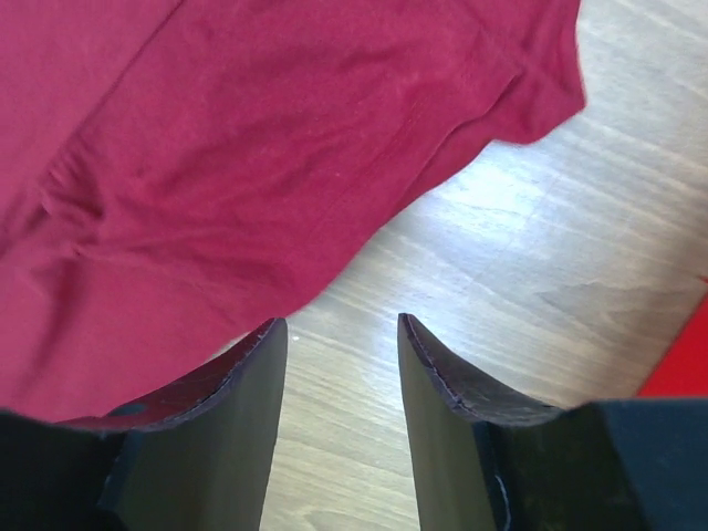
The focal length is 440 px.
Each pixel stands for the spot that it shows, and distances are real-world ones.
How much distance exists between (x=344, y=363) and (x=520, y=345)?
102 mm

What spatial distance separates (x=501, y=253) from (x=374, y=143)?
0.090 metres

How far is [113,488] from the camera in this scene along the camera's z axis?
52 millimetres

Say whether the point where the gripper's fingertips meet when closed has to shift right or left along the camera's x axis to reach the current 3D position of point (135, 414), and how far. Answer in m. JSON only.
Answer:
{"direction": "left", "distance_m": 0.030}

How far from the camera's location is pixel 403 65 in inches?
8.33

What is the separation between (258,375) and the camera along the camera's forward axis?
0.107 meters

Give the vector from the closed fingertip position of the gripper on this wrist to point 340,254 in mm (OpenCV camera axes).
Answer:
(-4, -27, 90)

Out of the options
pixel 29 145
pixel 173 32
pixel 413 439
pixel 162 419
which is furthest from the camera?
pixel 29 145

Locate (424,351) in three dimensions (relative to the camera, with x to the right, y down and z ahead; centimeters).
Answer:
(1.7, 2.0, 10.8)

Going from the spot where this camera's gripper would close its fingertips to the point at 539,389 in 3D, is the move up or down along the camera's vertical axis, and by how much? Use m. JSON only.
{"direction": "down", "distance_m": 0.052}

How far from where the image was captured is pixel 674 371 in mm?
234

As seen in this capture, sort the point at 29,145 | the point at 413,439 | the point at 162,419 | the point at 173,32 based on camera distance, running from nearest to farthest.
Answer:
1. the point at 162,419
2. the point at 413,439
3. the point at 173,32
4. the point at 29,145

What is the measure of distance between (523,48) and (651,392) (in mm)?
198

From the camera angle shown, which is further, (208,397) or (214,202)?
(214,202)

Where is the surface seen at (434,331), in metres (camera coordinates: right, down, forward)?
(0.045, 0.036, 0.250)

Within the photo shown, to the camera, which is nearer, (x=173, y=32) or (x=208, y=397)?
(x=208, y=397)

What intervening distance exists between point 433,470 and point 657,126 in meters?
0.213

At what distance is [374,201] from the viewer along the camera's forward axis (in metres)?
0.230

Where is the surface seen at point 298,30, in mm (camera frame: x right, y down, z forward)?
(-27, -111, 202)

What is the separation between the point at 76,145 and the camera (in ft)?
0.755

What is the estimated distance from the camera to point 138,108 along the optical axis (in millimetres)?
223

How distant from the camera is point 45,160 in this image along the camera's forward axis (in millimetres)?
234

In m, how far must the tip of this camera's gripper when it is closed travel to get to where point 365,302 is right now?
0.100

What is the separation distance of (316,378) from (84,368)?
14.4 cm

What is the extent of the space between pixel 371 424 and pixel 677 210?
206 millimetres

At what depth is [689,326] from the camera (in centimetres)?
23.8

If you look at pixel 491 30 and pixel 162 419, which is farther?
pixel 491 30
